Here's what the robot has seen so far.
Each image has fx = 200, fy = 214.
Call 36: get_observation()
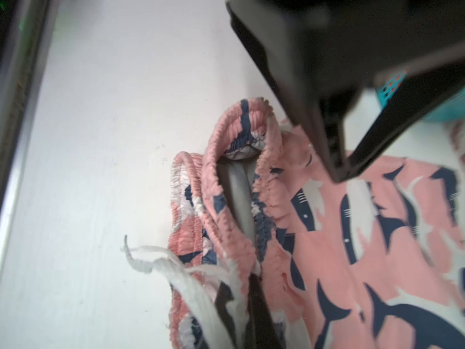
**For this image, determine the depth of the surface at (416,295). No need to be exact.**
23 cm.

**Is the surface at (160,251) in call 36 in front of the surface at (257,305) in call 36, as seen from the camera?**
No.

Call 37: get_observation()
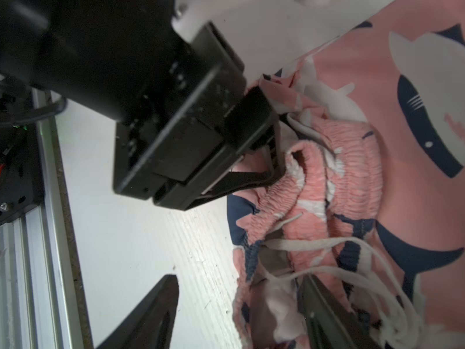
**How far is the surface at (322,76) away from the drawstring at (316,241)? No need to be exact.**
12 cm.

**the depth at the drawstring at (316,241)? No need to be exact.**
12 cm.

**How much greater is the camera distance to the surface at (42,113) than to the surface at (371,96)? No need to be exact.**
11 cm.

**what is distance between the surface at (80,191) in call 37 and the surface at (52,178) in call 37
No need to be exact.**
4 cm.

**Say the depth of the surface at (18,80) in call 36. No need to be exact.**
18 cm.

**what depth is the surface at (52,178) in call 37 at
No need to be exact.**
23 cm.

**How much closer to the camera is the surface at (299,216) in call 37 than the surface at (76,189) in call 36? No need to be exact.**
5 cm.

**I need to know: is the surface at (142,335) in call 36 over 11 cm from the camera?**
Yes.

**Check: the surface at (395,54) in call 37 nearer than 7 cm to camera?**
No.

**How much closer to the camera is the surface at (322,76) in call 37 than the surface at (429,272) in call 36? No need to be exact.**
9 cm.

